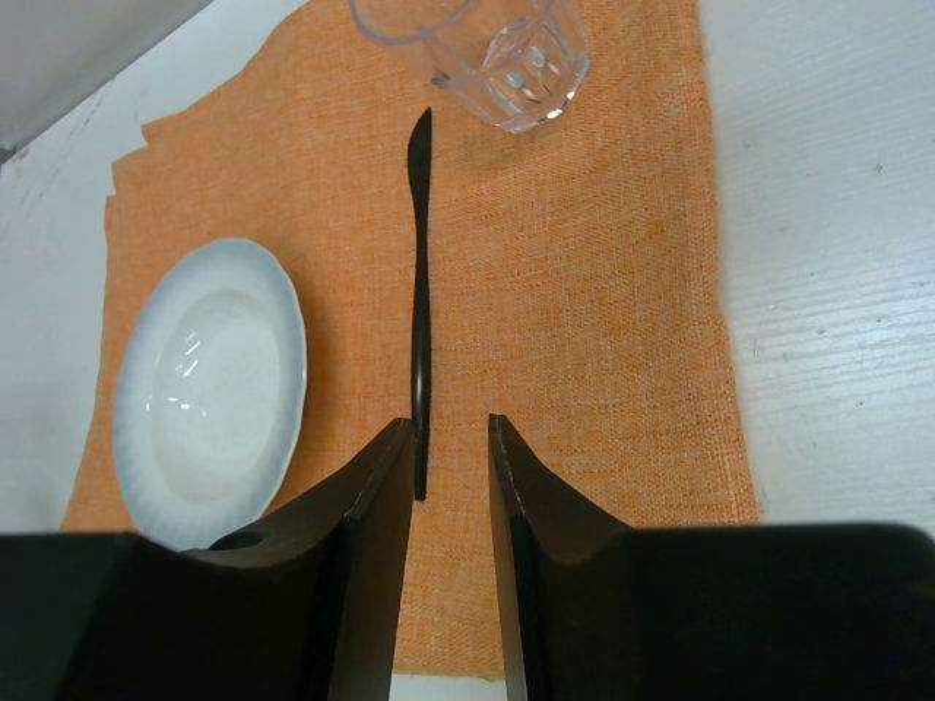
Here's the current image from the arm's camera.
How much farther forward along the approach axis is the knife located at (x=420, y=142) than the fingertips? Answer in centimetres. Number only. 21.2
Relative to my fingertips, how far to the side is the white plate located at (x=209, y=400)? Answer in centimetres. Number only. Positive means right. -15.7
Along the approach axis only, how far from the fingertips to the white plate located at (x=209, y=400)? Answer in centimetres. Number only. 12.8
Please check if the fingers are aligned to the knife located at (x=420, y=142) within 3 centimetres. no
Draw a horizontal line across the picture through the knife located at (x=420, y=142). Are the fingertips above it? no
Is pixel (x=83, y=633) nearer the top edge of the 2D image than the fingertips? no
